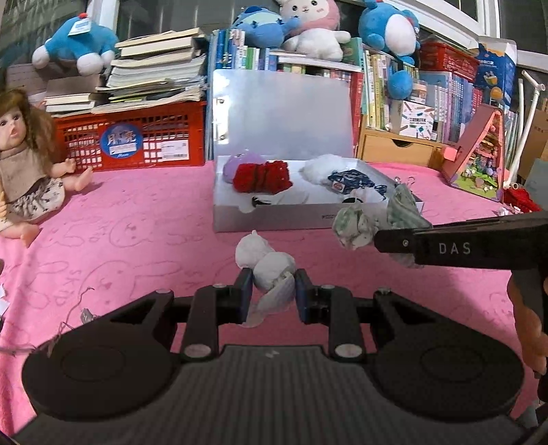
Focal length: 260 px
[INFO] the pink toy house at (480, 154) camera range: 496 mm
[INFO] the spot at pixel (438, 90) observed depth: 563 mm
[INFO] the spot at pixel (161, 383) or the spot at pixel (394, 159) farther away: The spot at pixel (394, 159)
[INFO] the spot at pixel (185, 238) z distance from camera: 284 mm
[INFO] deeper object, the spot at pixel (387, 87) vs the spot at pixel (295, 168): The spot at pixel (387, 87)
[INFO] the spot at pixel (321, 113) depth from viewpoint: 545 mm
